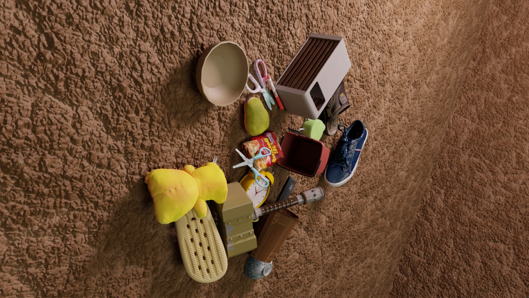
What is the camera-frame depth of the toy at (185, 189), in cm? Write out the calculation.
Opposite edges: (151, 196), (227, 184)
True span parallel to the image plane ≈ 18.2 cm
Span in the image = √((227 - 151)² + (196 - 184)²) = 77 px
Focal length ≈ 380 px
Distance from the camera = focal length × true span / span in the image = 380 × 18.2 / 77 = 89.8 cm
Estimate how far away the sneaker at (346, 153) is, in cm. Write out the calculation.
Opposite edges: (357, 119), (336, 186)
True span parallel to the image plane ≈ 27.3 cm
Span in the image = √((357 - 336)² + (186 - 119)²) = 70 px
Distance from the camera = focal length × true span / span in the image = 380 × 27.3 / 70 = 148.2 cm
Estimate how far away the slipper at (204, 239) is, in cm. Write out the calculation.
Opposite edges: (190, 210), (214, 282)
True span parallel to the image plane ≈ 19.8 cm
Span in the image = √((214 - 190)² + (282 - 210)²) = 76 px
Distance from the camera = focal length × true span / span in the image = 380 × 19.8 / 76 = 99.0 cm
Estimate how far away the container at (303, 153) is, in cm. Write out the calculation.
Opposite edges: (280, 144), (326, 165)
True span parallel to the image plane ≈ 15.9 cm
Span in the image = √((326 - 280)² + (165 - 144)²) = 51 px
Distance from the camera = focal length × true span / span in the image = 380 × 15.9 / 51 = 118.5 cm
